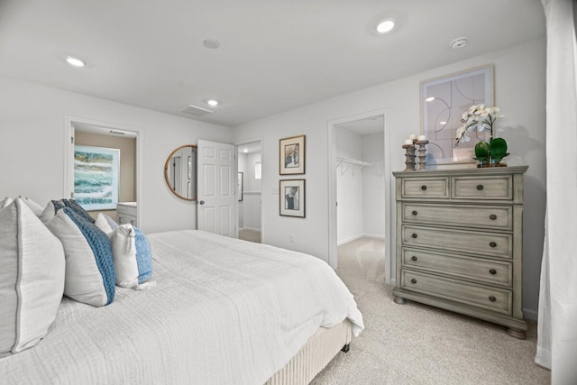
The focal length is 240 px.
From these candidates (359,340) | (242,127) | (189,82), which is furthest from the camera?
(242,127)

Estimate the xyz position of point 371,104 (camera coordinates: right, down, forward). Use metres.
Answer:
(1.08, -1.15, 3.16)

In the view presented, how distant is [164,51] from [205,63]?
38 cm

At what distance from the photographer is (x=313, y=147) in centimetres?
379

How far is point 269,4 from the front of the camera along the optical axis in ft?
5.68

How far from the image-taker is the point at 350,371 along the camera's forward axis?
5.23 feet

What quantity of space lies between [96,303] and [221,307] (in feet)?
1.70

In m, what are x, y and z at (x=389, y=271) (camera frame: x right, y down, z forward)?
(1.23, 0.97, 2.99)

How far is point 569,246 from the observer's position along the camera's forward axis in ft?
4.31

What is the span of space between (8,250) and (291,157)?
11.5 feet

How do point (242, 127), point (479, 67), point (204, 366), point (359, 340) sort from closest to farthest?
point (204, 366) → point (359, 340) → point (479, 67) → point (242, 127)

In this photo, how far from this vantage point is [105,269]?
108 cm

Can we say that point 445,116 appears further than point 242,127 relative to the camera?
No

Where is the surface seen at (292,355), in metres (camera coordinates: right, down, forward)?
(0.02, 0.85, 1.27)

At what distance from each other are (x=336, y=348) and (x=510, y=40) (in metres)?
2.99

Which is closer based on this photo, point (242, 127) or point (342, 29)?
point (342, 29)

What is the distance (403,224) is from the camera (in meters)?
2.49

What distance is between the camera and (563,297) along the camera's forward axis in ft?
4.25

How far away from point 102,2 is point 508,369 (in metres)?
3.70

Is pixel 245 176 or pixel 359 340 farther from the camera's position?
pixel 245 176

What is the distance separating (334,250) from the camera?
3.61 m

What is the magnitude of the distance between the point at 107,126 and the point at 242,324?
371cm

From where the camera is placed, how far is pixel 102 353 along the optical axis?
0.78m
